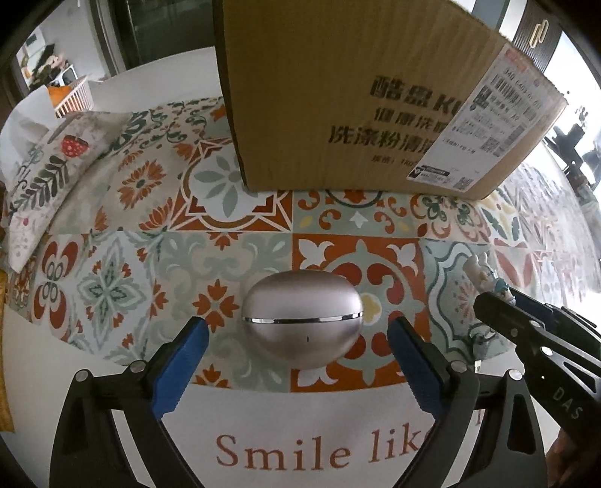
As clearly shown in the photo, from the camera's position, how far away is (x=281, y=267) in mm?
145

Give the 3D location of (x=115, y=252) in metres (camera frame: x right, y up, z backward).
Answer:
(-0.145, 0.002, -0.142)

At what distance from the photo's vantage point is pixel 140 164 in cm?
17.8

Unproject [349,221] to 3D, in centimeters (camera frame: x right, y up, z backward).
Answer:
(3.7, 2.4, -16.1)

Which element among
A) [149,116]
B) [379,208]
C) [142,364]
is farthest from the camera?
[149,116]

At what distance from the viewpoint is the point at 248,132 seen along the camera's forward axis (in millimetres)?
111

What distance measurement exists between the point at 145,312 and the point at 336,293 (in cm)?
12.4

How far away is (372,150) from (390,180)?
0.125 ft

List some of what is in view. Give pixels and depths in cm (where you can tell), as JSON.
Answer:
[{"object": "silver egg-shaped case", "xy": [301, 318], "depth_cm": 10.7}, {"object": "floral cushion", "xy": [49, 165]}]

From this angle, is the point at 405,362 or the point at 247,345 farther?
the point at 247,345

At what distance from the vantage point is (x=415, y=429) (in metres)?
0.11

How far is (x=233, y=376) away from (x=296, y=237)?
9.8 cm

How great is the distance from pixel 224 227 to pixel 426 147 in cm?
14.7

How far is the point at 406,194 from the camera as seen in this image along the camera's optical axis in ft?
0.58

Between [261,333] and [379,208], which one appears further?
[379,208]

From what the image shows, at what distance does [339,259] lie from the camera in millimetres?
150

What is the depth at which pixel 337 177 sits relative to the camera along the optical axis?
0.15m

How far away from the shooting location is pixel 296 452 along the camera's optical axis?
0.10m
